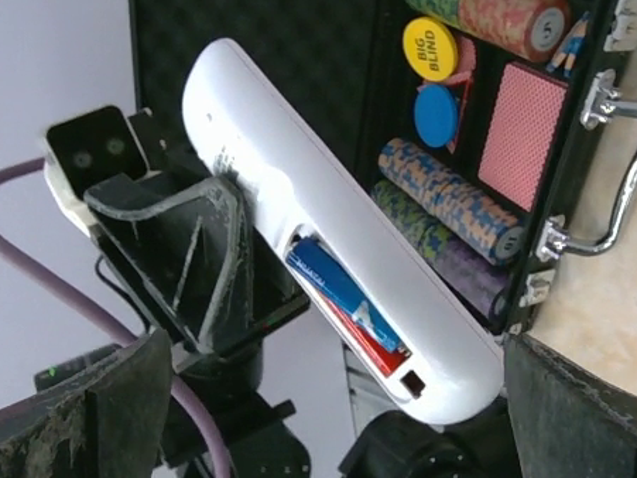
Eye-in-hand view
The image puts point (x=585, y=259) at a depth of 41 cm.
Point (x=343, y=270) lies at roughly 18 cm from the camera.
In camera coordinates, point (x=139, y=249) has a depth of 27 cm.
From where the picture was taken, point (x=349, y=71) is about 54 cm away.
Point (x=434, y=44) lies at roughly 47 cm from the camera.
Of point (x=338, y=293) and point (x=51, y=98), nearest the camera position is point (x=338, y=293).
